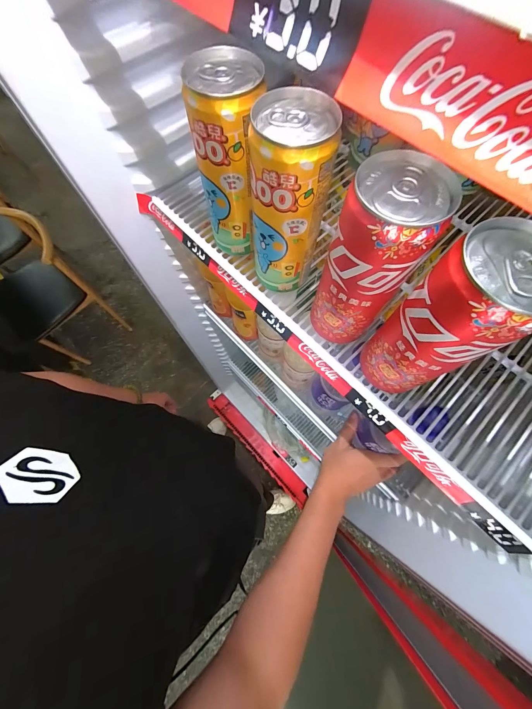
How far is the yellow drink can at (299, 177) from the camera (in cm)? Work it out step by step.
Endpoints: (298, 86), (282, 293)
Physical size ≈ 16.7 cm
Size in the image = sqrt((298 - 282)^2 + (293 - 86)^2) = 208 px
Focal length ≈ 280 px
Distance from the camera = focal length * physical size / size in the image = 280 * 16.7 / 208 = 22.5 cm
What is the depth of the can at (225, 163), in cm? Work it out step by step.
Endpoints: (223, 45), (223, 252)
Physical size ≈ 17.9 cm
Size in the image = 252 - 45 = 207 px
Distance from the camera = focal length * physical size / size in the image = 280 * 17.9 / 207 = 24.2 cm
